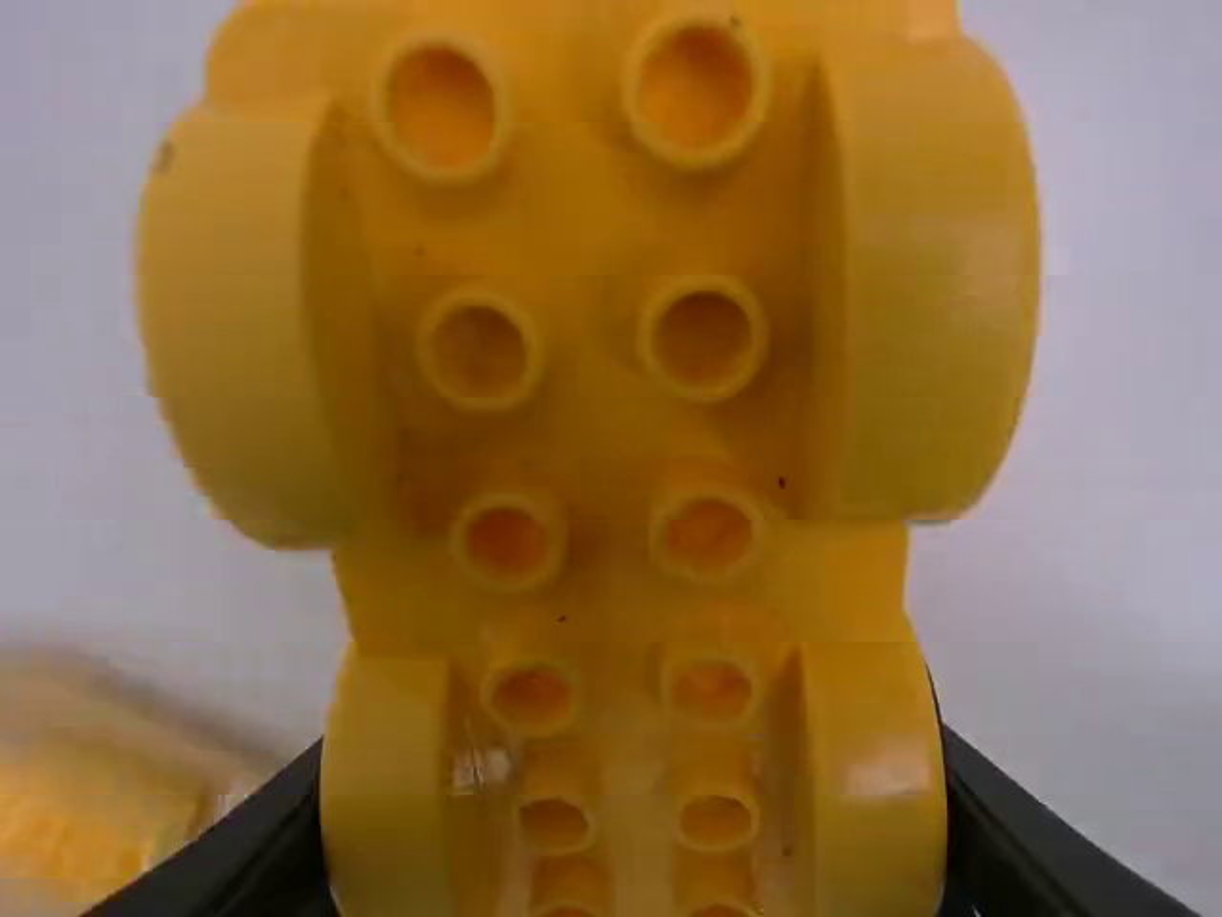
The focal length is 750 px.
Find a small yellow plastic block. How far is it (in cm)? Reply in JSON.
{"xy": [600, 316], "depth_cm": 6.1}
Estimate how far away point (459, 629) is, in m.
0.074
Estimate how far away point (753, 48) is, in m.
0.053
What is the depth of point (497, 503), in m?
0.065
